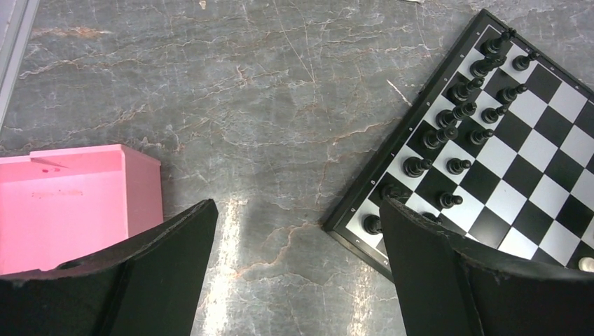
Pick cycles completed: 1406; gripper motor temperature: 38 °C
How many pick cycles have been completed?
1406 pick cycles have been completed.

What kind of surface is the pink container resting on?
A grey, marble-look surface

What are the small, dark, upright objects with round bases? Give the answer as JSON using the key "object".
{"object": "chess pieces"}

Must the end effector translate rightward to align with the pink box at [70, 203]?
no

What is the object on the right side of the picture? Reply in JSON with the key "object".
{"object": "chessboard"}

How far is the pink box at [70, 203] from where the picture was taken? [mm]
Close to 266 mm.

